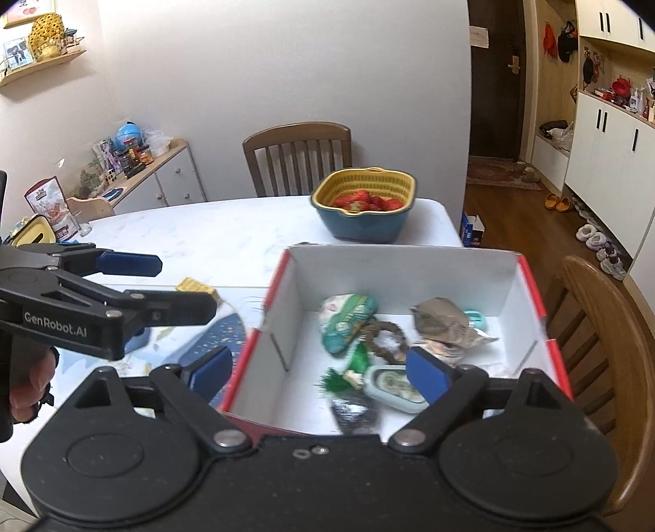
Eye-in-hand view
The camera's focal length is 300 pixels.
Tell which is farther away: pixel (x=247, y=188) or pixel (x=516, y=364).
Pixel (x=247, y=188).
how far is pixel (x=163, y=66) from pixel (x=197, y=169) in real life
22.4 in.
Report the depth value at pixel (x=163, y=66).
39.2 in.
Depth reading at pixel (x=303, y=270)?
14.7 in.
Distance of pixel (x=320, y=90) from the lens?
42.3 in.
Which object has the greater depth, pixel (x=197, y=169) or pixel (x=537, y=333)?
Pixel (x=197, y=169).
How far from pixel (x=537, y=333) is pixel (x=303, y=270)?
10.8 in.
